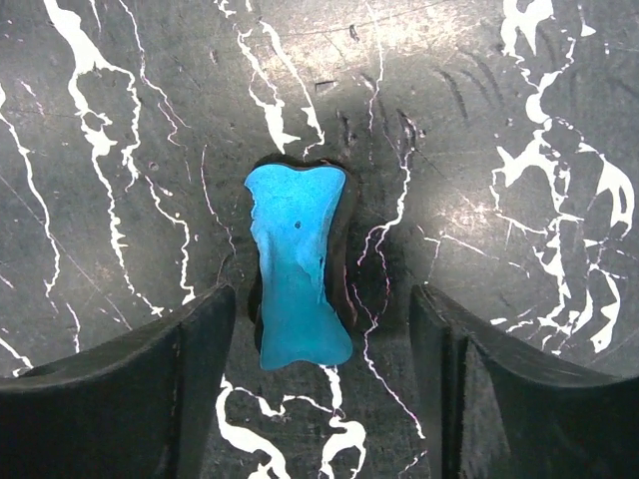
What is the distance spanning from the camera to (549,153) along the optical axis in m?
0.151

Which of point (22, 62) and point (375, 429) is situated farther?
point (375, 429)

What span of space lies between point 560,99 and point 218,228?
13.2 centimetres

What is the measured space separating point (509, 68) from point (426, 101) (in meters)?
0.030

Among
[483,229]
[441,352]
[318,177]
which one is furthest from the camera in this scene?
[483,229]

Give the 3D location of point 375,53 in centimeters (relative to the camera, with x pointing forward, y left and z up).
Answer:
(14.5, -1.9, 6.3)

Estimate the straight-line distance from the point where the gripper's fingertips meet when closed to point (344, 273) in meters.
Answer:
0.023

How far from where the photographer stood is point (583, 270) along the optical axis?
0.162 meters

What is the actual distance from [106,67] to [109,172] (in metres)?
0.036

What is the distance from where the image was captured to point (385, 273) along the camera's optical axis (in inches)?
6.63

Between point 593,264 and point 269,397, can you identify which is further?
point 269,397

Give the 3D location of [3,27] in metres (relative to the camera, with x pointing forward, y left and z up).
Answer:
(0.152, 0.106, 0.071)

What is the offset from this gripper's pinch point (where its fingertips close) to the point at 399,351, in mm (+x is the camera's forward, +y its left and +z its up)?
(29, -33, -28)

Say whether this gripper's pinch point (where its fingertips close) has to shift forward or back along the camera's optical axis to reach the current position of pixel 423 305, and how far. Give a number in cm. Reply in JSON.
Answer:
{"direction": "back", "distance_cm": 2.6}

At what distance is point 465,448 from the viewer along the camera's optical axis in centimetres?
8.6

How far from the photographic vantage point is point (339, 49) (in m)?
0.146

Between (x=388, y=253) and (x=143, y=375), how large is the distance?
10.5cm

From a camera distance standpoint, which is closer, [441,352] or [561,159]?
[441,352]

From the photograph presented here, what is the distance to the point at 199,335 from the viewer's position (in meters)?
0.113

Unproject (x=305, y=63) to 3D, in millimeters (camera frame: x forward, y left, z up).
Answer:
(148, 5, 60)

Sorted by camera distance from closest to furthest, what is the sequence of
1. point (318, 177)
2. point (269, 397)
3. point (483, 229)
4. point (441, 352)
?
point (441, 352), point (318, 177), point (483, 229), point (269, 397)

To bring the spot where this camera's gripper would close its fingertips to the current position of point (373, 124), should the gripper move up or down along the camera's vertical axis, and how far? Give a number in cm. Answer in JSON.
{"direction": "up", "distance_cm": 5.9}

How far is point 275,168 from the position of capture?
0.140 meters

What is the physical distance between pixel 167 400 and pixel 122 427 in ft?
0.062

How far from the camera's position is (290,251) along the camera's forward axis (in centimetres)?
14.4

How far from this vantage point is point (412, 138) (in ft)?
0.501

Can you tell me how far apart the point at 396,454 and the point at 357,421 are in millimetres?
26
